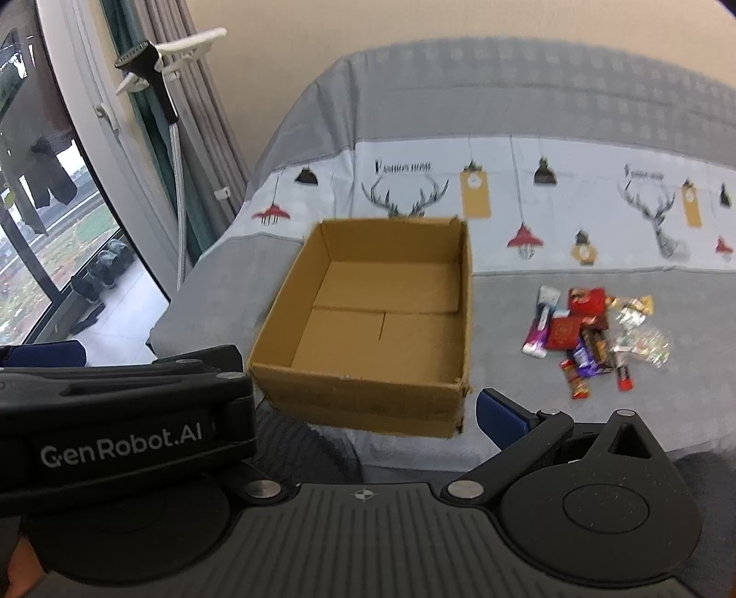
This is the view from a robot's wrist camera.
what is distance of pixel (354, 303) to the camera
Give it in centimetres.

about 61.7 cm

How far apart, point to point, are pixel (563, 335) and pixel (341, 158), in centimetres?

about 60.8 cm

Pixel (628, 194) closer than 30 cm to the lens?

nope

depth from camera for pixel (459, 255)
Give it in centimetres.

about 62.9 cm

ok so pixel (136, 473) and pixel (123, 82), which one is further away from the camera in this shot

pixel (123, 82)

Estimate the distance between the camera and pixel (341, 158). Give it in centimetres.

about 74.9 cm

Guess how far pixel (563, 335) is from the lens. Give it in centimetres.

about 49.9 cm

